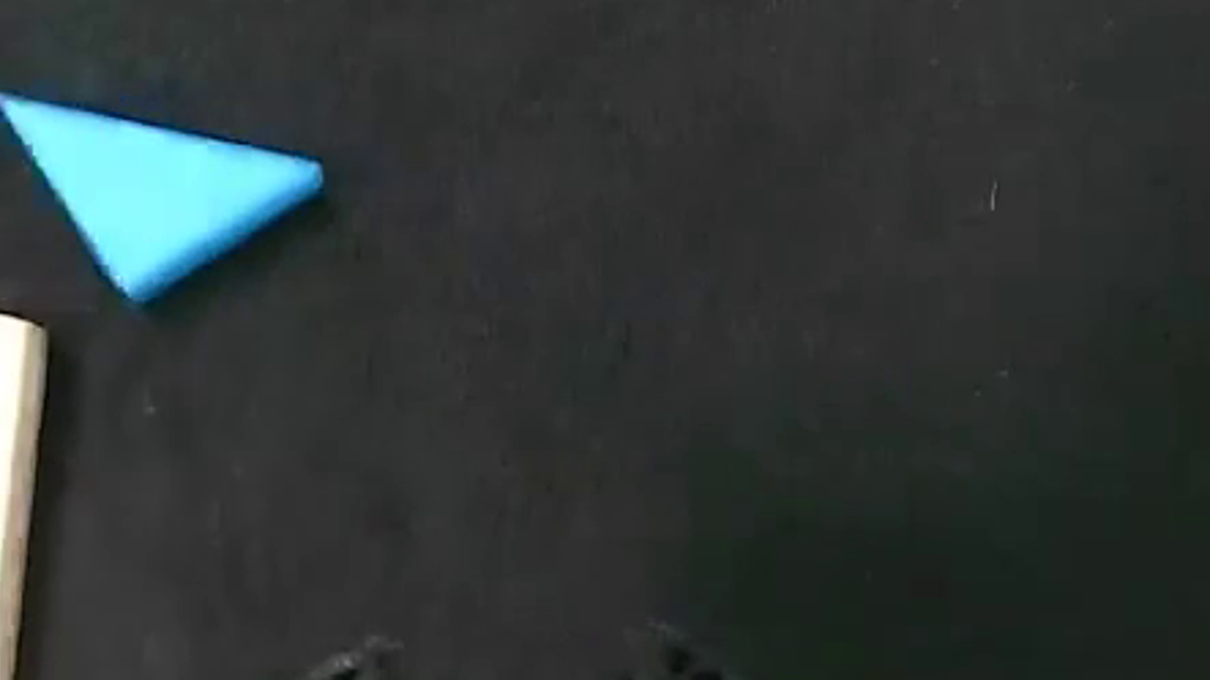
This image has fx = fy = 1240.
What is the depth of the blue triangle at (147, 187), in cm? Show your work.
Physical size ≈ 2.6 cm
Edges: (124, 297), (161, 126)
Apparent size = √((161 - 124)² + (297 - 126)²) = 175 px
Depth = focal length · physical size / apparent size = 1240 · 2.6 / 175 = 18.4 cm
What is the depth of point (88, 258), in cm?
19.1
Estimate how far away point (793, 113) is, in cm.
19.8
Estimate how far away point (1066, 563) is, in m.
0.20
